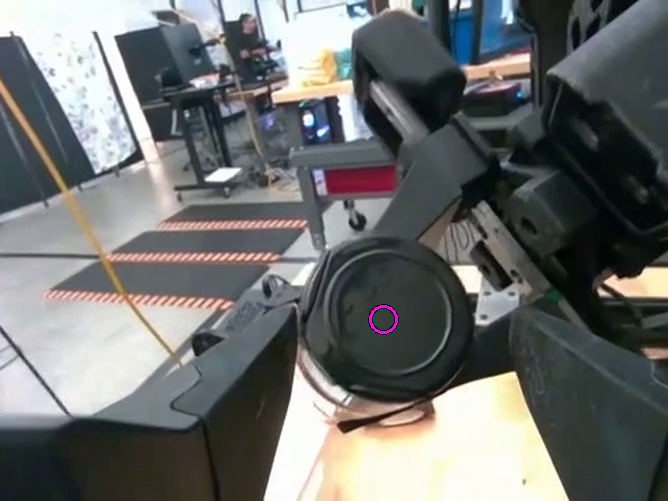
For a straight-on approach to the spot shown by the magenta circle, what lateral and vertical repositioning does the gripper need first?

0.2 inches to the left, 0.2 inches up.

